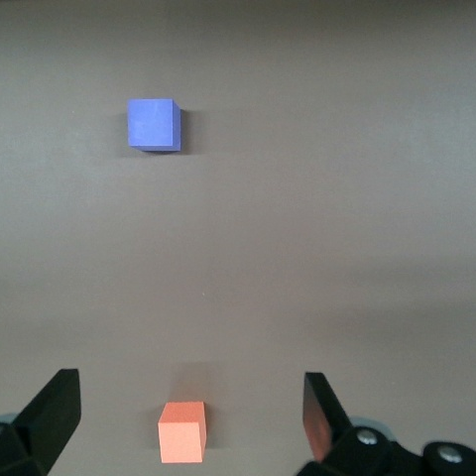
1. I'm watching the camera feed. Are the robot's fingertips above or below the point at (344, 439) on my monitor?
Above.
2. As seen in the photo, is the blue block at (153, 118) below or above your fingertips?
Above.
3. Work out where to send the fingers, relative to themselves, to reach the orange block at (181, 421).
Left 4.2cm; down 25.2cm; forward 36.9cm.
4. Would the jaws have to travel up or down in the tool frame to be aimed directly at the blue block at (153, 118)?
Up.
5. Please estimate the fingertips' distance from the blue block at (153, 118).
Approx. 40.7cm.
